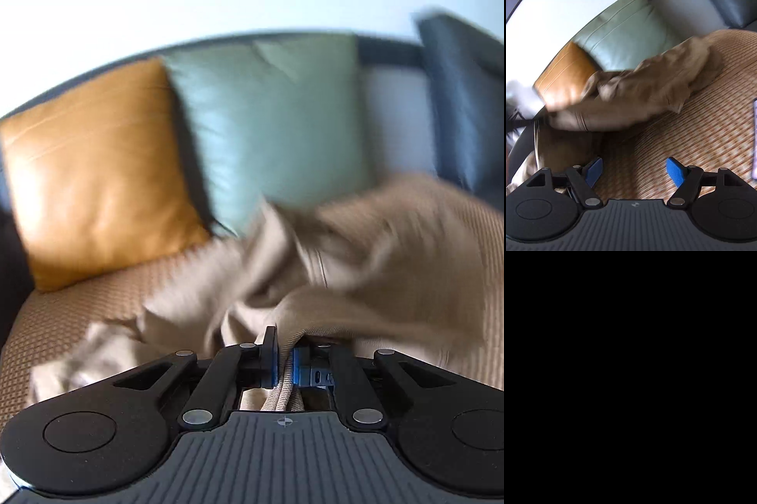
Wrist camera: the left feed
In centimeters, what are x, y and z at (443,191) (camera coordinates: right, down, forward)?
(47.1, -15.7, 60.2)

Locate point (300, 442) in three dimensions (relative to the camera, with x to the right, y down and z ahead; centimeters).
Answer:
(0.9, 3.9, 5.0)

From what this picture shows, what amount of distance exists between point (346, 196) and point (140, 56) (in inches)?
21.96

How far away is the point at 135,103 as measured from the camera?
429mm

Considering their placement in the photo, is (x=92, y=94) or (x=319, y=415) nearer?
(x=319, y=415)

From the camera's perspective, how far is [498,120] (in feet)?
1.816

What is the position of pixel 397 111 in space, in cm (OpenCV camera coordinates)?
(37.8, -38.2, 64.3)

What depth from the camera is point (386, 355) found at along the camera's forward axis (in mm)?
85

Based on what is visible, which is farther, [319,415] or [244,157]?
[244,157]

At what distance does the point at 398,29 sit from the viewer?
59.3 cm

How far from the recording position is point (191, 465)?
0.044m

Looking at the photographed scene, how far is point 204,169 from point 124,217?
0.540ft

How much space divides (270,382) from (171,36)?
709mm

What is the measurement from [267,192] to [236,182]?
5.7 cm

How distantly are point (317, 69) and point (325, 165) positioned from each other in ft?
0.626

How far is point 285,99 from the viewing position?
0.458 m

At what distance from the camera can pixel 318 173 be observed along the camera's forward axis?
525mm

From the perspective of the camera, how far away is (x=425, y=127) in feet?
2.219

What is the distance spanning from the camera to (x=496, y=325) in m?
0.303

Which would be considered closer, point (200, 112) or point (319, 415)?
point (319, 415)

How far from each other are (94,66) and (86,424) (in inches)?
28.54
